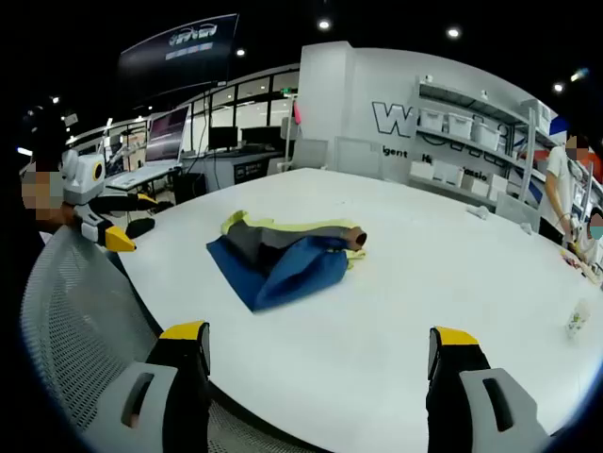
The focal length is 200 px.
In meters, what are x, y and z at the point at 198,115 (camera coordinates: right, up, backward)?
(-3.341, 3.525, -4.357)

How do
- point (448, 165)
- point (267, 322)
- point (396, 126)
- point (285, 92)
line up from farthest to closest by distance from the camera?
point (285, 92), point (396, 126), point (448, 165), point (267, 322)

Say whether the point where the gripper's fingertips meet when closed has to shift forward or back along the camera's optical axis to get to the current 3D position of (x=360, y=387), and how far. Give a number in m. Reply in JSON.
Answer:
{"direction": "forward", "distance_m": 0.026}

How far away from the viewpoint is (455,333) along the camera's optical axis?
7.7 centimetres

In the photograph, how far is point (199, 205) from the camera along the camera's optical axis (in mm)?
583

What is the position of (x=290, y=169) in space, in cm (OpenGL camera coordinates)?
(-30.9, 95.1, -273.9)

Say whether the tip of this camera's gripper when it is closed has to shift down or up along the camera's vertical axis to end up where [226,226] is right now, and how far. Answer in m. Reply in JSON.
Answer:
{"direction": "up", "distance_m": 0.075}

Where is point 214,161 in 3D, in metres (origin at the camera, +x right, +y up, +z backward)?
(-1.248, 0.943, -2.201)

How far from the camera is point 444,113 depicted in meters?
1.621

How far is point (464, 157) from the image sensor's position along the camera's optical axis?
2046 millimetres

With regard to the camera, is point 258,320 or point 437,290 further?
point 437,290

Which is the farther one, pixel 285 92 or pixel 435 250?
pixel 285 92

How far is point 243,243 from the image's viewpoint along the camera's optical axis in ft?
1.106

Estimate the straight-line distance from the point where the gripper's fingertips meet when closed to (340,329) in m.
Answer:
0.116

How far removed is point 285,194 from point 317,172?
1.844 feet

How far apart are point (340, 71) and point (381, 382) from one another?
3.529 meters

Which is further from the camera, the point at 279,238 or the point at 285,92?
the point at 285,92

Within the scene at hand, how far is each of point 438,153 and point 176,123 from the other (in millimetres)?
2941

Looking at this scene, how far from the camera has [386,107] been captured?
7.476ft

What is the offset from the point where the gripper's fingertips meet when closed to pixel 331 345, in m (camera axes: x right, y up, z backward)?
(0.010, -0.070, -0.075)

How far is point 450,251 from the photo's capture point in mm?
412

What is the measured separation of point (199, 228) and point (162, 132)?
593 millimetres

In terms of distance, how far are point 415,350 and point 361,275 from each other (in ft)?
0.525

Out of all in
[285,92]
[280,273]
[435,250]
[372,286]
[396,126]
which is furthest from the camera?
[285,92]

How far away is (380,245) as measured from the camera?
0.418m

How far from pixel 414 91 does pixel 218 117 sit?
184.94 inches

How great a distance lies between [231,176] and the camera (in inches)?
86.29
